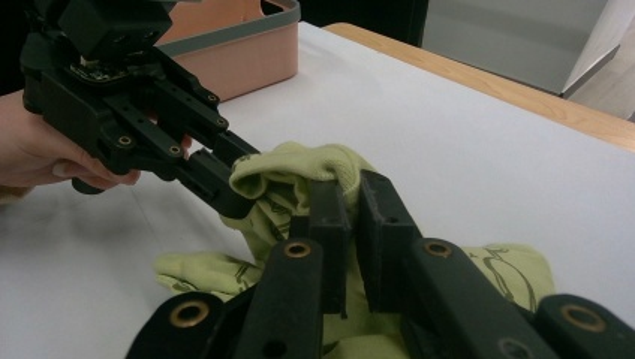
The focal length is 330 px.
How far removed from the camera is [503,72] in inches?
63.08

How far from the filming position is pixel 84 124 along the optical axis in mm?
163

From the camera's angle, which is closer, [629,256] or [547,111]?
[629,256]

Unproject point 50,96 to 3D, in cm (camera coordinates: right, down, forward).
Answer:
(-13.4, -4.1, 16.2)

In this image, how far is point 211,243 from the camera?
253 millimetres

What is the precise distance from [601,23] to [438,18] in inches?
27.55

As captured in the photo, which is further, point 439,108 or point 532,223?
point 439,108

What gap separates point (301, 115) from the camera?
379 millimetres

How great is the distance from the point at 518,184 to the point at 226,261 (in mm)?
251

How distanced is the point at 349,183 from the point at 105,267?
0.745 ft

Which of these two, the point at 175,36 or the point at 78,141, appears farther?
the point at 175,36

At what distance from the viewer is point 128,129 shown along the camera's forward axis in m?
0.17

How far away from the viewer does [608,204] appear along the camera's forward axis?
26.4 cm

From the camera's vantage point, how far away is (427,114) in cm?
36.9

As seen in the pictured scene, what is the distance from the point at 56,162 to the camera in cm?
20.7

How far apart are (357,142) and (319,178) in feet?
0.77

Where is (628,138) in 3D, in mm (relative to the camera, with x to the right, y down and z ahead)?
(342, -45, 355)
